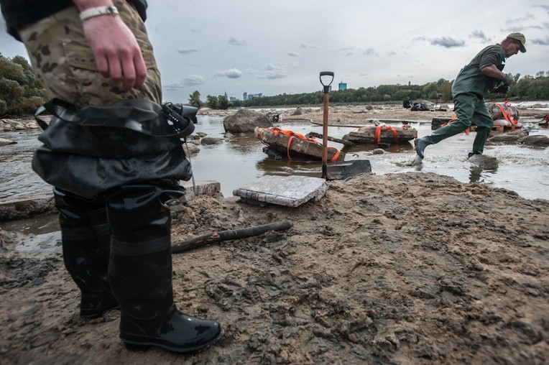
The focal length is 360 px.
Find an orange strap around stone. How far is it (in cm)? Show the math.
Position in the image: (300, 137)
Edges: (266, 128), (339, 154)
Size in the image = √((339 - 266)² + (154 - 128)²) = 77 px
True size ≈ 90.3 cm
Depth = focal length × true size / size in the image = 360 × 90.3 / 77 = 422.2 cm
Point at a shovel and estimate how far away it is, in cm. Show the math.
Position in the image: (344, 166)
Edges: (321, 72), (345, 177)
Size in the image = √((345 - 321)² + (177 - 72)²) = 108 px
True size ≈ 98.7 cm
Depth = focal length × true size / size in the image = 360 × 98.7 / 108 = 329.0 cm
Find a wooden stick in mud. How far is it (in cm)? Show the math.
Position in the image: (229, 235)
Edges: (172, 248), (292, 223)
Size in the image = √((292 - 172)² + (248 - 223)²) = 123 px
True size ≈ 63.2 cm
Depth = focal length × true size / size in the image = 360 × 63.2 / 123 = 185.0 cm
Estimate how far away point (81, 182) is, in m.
1.190
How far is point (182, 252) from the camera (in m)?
1.793
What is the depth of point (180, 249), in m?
1.777
